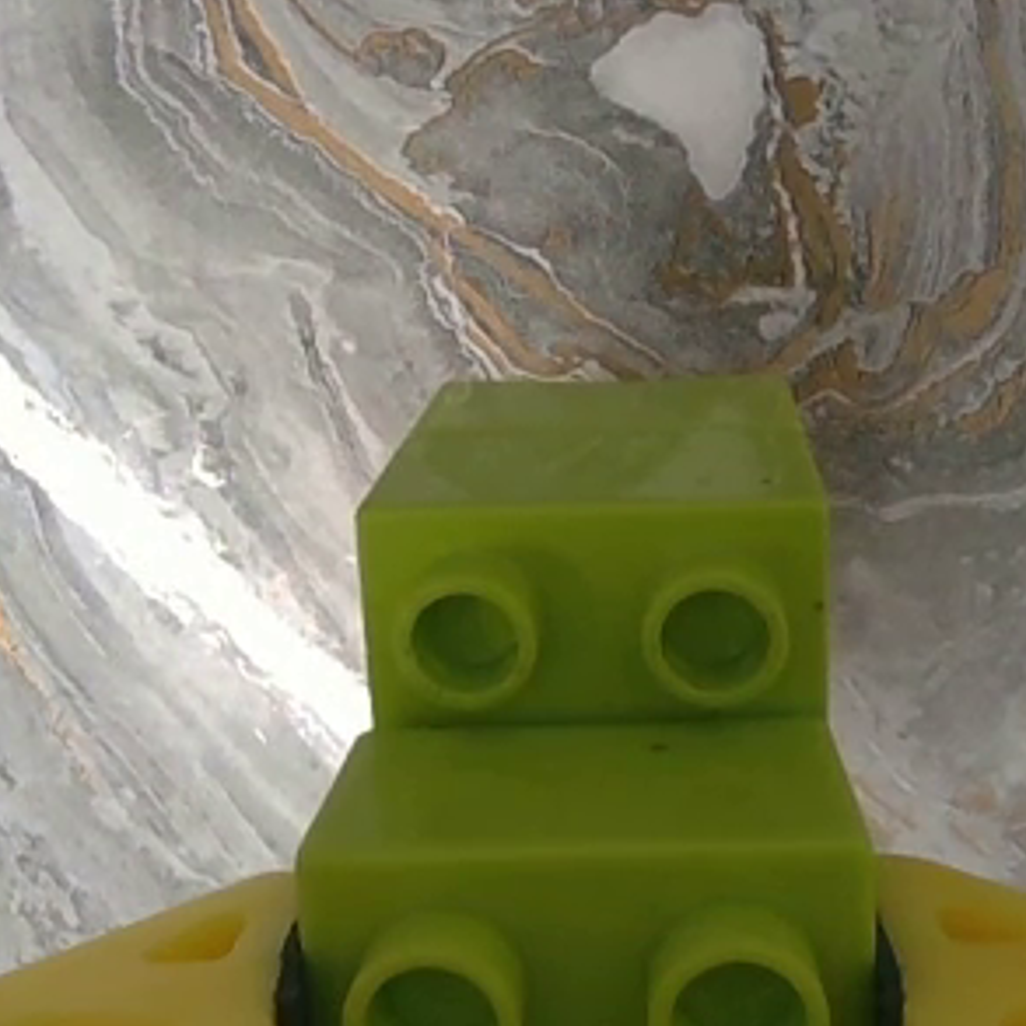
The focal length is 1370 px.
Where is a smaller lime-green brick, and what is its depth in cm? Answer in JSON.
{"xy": [583, 548], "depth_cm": 9.0}
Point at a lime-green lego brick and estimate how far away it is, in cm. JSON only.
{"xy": [558, 856], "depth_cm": 7.6}
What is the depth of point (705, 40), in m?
0.16
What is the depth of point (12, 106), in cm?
16.4
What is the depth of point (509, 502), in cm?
9.1
